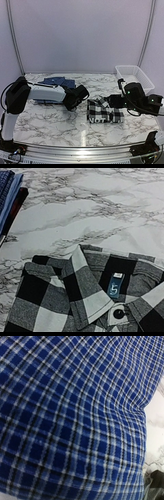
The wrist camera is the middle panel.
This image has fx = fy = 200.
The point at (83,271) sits 25.3 cm from the camera.
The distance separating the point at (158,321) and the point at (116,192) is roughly 27.1 cm.
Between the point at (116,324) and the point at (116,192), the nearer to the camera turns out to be the point at (116,324).
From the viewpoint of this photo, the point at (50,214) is 39.1 cm away.
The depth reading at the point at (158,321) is 21.1 cm.
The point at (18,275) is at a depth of 32.7 cm.
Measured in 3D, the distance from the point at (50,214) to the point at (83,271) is 18.1 cm.
